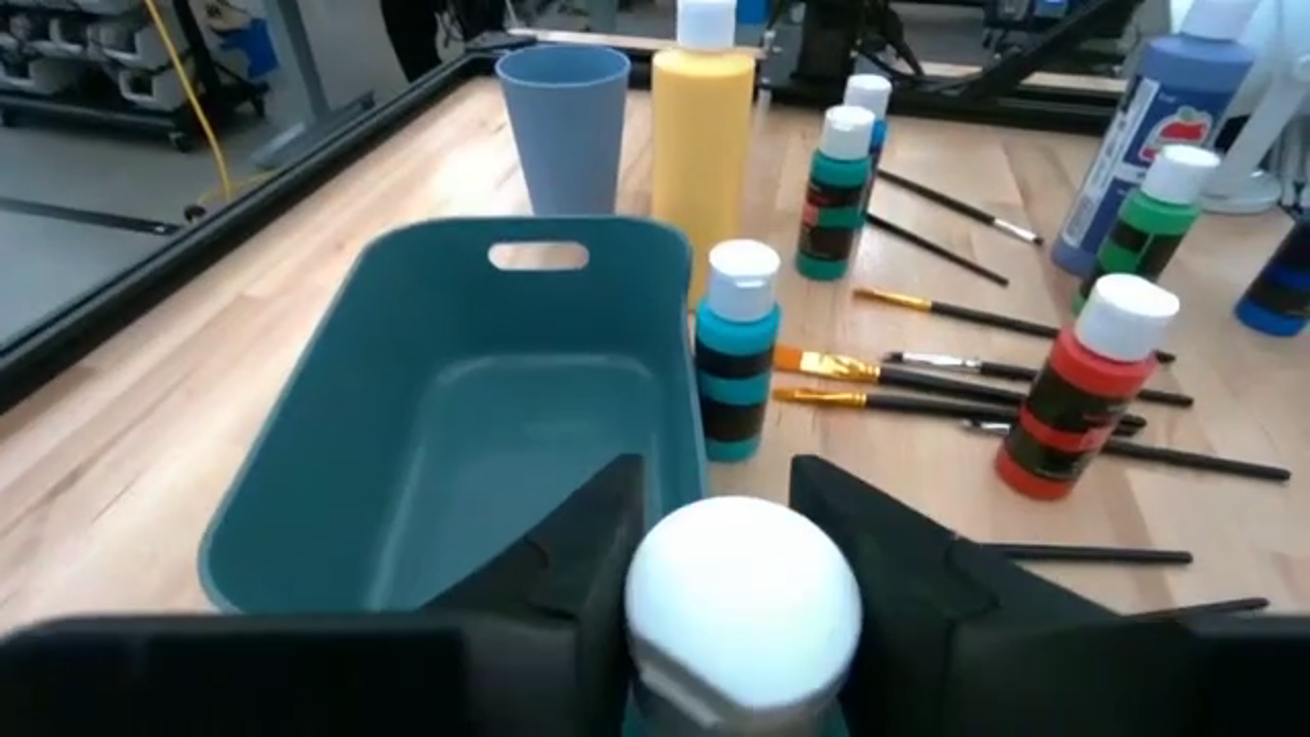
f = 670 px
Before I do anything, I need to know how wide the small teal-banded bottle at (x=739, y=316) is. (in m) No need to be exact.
0.03 meters
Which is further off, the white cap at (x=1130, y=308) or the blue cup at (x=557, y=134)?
the blue cup
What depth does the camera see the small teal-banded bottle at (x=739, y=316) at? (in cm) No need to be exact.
26 centimeters
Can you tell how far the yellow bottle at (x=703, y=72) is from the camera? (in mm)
303 millimeters
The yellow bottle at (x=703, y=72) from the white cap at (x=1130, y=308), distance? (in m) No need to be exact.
0.20 meters
